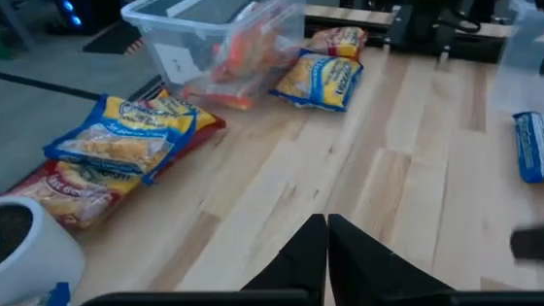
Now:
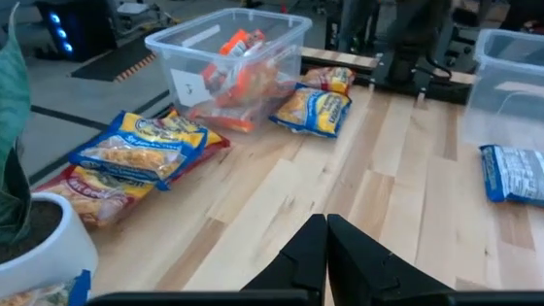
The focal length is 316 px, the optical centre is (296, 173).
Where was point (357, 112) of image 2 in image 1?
[370, 79]
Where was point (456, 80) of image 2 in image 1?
[486, 33]
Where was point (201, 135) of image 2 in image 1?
[190, 118]
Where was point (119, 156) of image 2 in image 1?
[100, 149]
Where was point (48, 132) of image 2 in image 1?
[65, 110]
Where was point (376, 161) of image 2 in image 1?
[390, 138]
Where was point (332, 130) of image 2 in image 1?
[340, 103]
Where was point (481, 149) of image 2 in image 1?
[515, 117]
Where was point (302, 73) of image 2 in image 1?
[307, 36]
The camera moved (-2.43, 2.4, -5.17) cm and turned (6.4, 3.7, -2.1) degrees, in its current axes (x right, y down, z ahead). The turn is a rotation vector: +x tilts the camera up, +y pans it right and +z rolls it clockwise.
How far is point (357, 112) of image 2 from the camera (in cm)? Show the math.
In image 1: (370, 79)
Lens distortion: small
Corrected for the turn = (370, 79) rotated by (-6.4, -3.7, 2.1) degrees = (350, 120)
Parallax in y = 120 - 112 = 8 px, too small to triangulate
Depth ~ 64.9 cm
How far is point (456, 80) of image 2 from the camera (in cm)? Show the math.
In image 1: (486, 33)
Lens distortion: small
Corrected for the turn = (486, 33) rotated by (-6.4, -3.7, 2.1) degrees = (456, 83)
Parallax in y = 83 - 80 = 3 px, too small to triangulate
Depth ~ 74.8 cm
